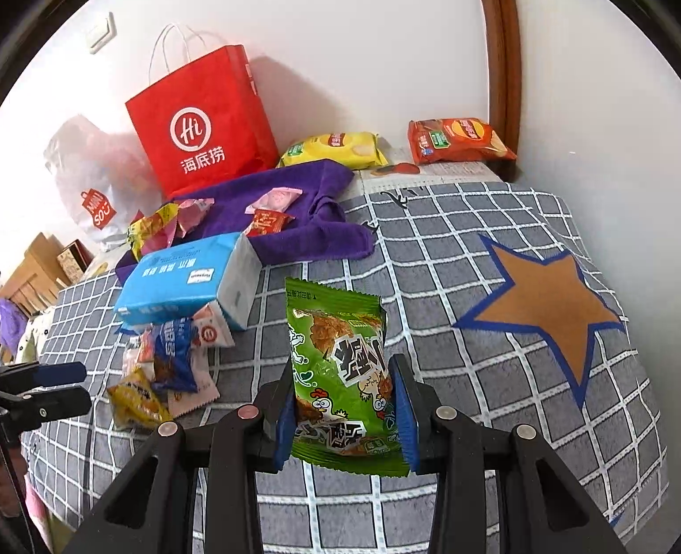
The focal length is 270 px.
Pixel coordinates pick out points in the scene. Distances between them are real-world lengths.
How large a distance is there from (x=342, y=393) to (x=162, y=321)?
0.225 meters

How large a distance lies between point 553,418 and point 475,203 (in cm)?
27.2

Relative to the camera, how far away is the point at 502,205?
0.311 m

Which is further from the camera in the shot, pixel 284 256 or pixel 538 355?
pixel 284 256

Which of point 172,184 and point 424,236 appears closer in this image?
point 424,236

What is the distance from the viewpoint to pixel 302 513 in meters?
0.124

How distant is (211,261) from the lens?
0.225m

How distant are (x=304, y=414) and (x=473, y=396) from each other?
0.126m

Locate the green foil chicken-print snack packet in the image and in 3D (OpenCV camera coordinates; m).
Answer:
(338, 367), at (-0.001, 0.031, 0.089)

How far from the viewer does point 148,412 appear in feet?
0.518

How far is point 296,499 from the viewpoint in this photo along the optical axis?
131 mm

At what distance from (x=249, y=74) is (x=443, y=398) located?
52.8 centimetres

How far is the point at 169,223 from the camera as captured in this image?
1.120ft

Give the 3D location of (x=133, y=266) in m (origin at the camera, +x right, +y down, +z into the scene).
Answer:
(-0.290, -0.019, 0.302)

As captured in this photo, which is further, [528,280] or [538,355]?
[528,280]

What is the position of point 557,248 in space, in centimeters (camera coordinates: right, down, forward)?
(24.9, -3.7, 24.0)

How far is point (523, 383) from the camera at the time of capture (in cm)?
15.0

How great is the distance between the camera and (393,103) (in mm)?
451
